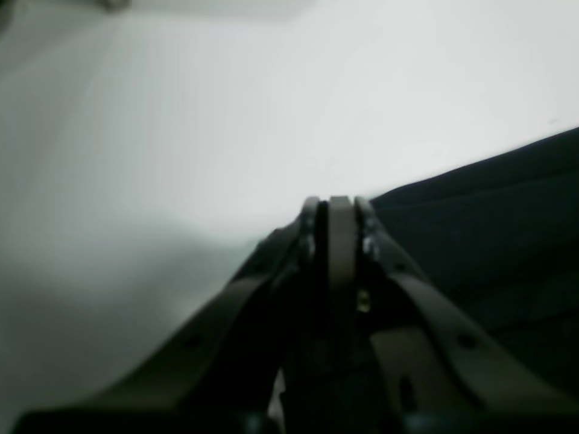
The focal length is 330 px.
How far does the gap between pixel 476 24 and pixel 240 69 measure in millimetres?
184

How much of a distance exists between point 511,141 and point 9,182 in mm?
391

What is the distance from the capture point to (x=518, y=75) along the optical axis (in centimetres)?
21.0

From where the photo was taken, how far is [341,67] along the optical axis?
0.813 feet

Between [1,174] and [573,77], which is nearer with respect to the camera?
[573,77]

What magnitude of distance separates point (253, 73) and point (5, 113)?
23.3 cm

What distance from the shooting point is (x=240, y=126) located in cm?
26.0

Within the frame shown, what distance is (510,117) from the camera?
0.203 m

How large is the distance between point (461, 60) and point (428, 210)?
0.399 ft

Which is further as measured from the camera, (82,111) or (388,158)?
(82,111)

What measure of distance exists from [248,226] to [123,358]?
12.8 centimetres

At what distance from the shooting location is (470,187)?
0.617ft

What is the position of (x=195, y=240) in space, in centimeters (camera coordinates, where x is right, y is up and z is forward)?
(-6.7, -1.7, 24.9)

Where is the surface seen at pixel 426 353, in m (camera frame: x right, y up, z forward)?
(0.027, -0.027, 0.062)

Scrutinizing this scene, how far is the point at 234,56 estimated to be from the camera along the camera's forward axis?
278 mm

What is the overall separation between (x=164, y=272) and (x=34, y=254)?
0.114 meters

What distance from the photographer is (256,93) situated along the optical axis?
0.862ft

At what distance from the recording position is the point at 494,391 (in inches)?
1.82

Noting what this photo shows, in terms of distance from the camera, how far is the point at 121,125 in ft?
0.950

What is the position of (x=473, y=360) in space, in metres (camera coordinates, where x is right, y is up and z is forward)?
(0.032, -0.025, 0.053)

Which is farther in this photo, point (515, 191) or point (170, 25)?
point (170, 25)
